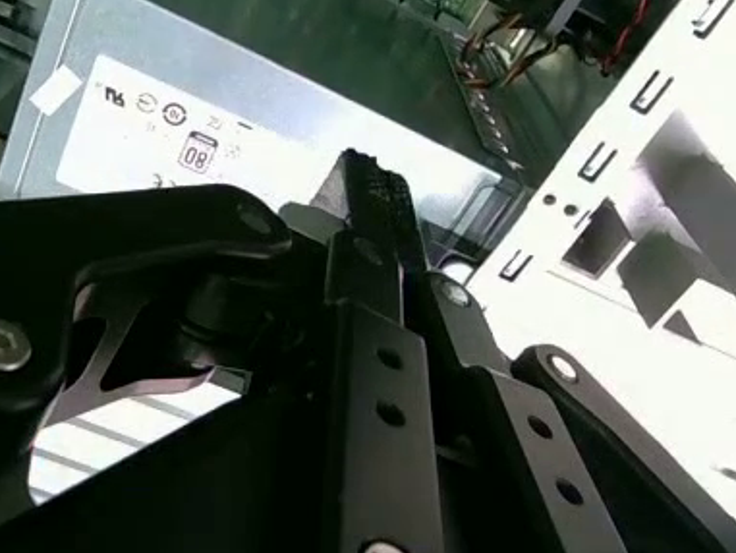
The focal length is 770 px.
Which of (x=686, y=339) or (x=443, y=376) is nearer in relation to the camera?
(x=443, y=376)

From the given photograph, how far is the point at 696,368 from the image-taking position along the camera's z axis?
478 millimetres

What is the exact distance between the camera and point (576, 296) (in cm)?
44.5

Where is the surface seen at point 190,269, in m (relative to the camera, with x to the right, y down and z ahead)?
(-0.024, -0.001, 0.103)

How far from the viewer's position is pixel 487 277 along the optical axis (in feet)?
0.745

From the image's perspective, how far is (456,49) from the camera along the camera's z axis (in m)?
0.319

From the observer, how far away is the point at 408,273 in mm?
130

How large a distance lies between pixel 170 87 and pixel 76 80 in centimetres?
2.6

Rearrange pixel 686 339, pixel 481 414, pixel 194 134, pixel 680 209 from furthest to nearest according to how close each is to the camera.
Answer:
pixel 686 339, pixel 680 209, pixel 194 134, pixel 481 414

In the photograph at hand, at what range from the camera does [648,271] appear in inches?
16.41

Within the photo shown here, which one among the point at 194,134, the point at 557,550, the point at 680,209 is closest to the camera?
the point at 557,550

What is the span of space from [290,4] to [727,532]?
0.216 m

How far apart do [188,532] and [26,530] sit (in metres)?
0.014

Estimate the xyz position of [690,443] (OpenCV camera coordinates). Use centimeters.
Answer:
(20.7, 10.8, 51.3)

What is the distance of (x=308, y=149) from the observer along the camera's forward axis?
217 mm

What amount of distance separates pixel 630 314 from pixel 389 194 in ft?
1.099

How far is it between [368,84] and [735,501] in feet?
1.492

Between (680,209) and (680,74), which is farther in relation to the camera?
(680,209)

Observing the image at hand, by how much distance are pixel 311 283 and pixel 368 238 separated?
0.71 inches

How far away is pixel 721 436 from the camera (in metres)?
0.511

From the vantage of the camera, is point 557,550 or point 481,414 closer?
point 557,550

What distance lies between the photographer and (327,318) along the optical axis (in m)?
0.102

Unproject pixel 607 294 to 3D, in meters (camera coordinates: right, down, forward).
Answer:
(0.134, 0.010, 0.444)
